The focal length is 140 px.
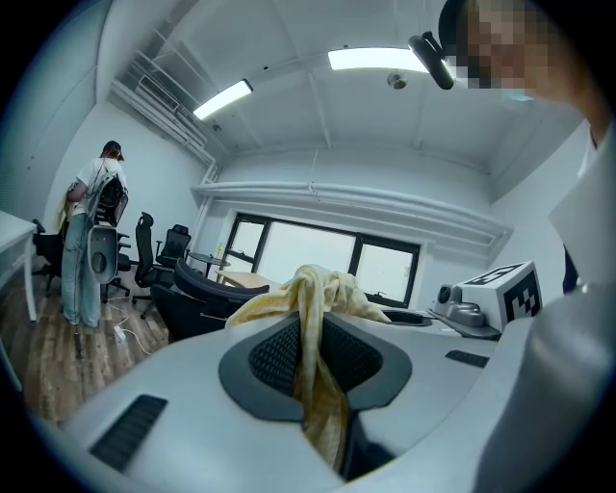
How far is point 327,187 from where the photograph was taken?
1.786 metres

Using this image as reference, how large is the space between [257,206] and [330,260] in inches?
75.03

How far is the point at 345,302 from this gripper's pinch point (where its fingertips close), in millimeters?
26

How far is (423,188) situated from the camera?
1839 mm

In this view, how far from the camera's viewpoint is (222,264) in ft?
8.437

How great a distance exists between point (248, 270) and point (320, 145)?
299.0 centimetres

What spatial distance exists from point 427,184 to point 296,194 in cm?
208.9

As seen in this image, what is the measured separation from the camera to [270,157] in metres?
2.940

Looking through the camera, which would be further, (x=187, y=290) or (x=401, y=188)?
(x=401, y=188)

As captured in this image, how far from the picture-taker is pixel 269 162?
114.76 inches

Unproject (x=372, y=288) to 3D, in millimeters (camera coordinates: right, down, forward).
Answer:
(1030, 721, 2226)

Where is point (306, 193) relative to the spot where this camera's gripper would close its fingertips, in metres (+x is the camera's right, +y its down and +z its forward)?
(-0.047, -0.779, 1.862)

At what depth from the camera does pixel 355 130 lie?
2.151 metres

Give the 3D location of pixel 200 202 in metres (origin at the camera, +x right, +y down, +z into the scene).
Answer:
(-2.923, -1.131, 3.299)

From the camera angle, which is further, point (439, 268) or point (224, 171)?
point (224, 171)

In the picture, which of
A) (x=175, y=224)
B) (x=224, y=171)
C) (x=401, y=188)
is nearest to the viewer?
(x=401, y=188)

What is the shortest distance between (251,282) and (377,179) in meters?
2.445

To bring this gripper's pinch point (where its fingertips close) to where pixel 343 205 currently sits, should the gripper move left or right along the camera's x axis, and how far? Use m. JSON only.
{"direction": "right", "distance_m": 0.534}

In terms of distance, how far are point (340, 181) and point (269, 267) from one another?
83.43 inches

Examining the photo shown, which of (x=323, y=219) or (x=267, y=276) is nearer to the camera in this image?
(x=323, y=219)

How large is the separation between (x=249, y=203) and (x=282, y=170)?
3.309ft

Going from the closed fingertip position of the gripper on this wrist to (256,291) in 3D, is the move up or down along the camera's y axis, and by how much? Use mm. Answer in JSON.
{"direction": "down", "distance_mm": 103}

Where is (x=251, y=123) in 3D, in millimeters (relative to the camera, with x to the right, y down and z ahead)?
(-1232, -2591, 2455)

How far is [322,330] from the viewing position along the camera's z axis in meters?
0.096

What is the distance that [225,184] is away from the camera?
252.5cm

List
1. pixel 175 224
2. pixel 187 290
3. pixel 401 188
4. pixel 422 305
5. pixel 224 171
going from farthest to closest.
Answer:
pixel 224 171 > pixel 175 224 > pixel 401 188 > pixel 422 305 > pixel 187 290

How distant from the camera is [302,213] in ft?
8.565
